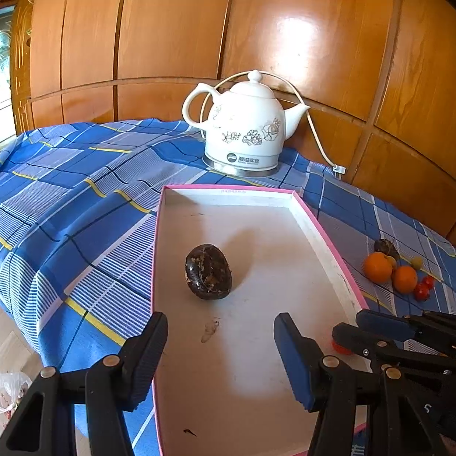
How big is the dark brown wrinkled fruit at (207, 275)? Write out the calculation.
Physical size ≈ 4.7 cm
Endpoints: (206, 243), (209, 299)
Size in pixels = √((209 - 206)² + (299 - 243)²) = 56 px
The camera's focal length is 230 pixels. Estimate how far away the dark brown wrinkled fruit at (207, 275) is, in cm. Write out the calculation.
Distance = focal length · physical size / size in pixels = 230 · 4.7 / 56 = 19.3 cm
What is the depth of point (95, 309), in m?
0.176
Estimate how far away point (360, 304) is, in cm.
18.4
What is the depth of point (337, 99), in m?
0.373
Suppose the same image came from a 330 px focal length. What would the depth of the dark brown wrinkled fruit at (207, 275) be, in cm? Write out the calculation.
Distance = focal length · physical size / size in pixels = 330 · 4.7 / 56 = 27.7 cm
